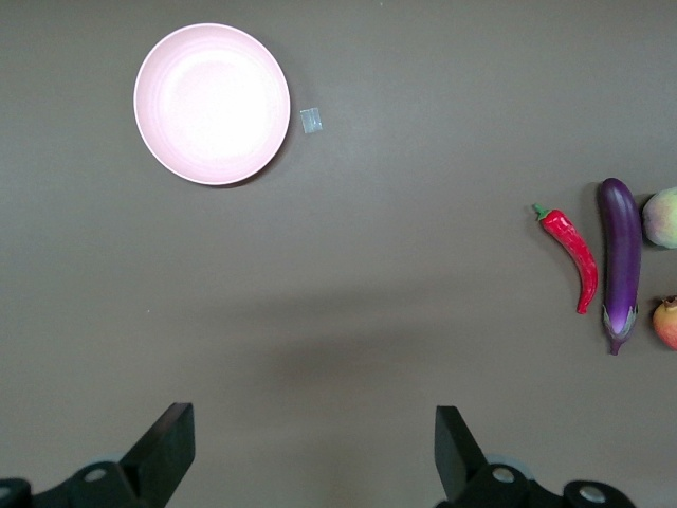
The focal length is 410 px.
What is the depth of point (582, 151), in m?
0.56
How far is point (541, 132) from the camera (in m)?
0.55
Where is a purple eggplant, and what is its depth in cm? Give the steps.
Position in the image: (621, 219)
Opposite edges: (619, 180), (624, 341)
Span in pixels = √((624 − 619)² + (341 − 180)²) = 161 px
Actual span ≈ 22.3 cm
Distance from the camera = focal length × actual span / span in pixels = 410 × 22.3 / 161 = 56.8 cm
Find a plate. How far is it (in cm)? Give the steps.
Position in the image: (209, 89)
Opposite edges: (212, 23), (212, 184)
Span in pixels = 184 − 23 = 161 px
Actual span ≈ 19.8 cm
Distance from the camera = focal length × actual span / span in pixels = 410 × 19.8 / 161 = 50.4 cm
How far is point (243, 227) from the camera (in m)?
0.56
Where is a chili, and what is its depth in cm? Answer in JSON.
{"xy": [555, 222], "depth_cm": 54.6}
